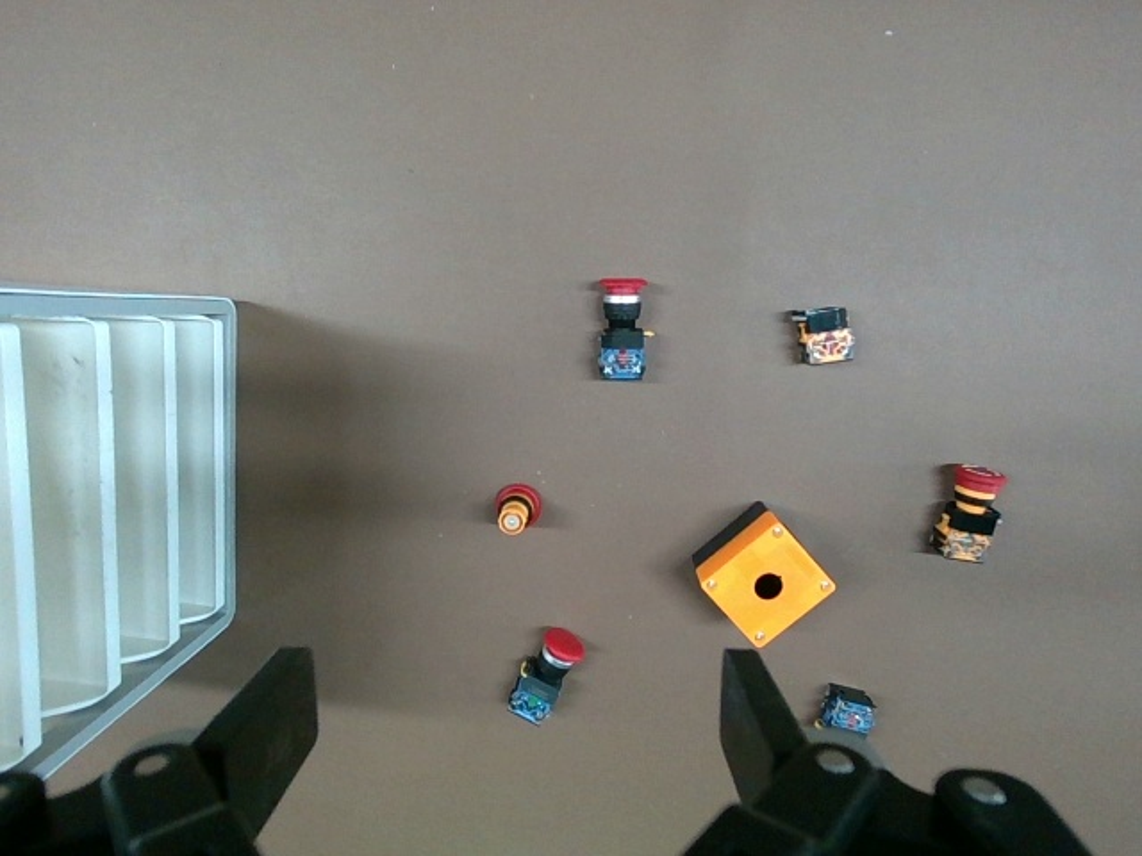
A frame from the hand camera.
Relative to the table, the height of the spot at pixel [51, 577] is eighteen centimetres.
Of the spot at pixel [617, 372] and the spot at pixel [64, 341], the spot at pixel [64, 341] is higher.
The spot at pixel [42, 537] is eighteen centimetres above the table.
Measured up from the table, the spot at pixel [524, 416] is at zero centimetres.
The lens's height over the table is fifty-six centimetres.
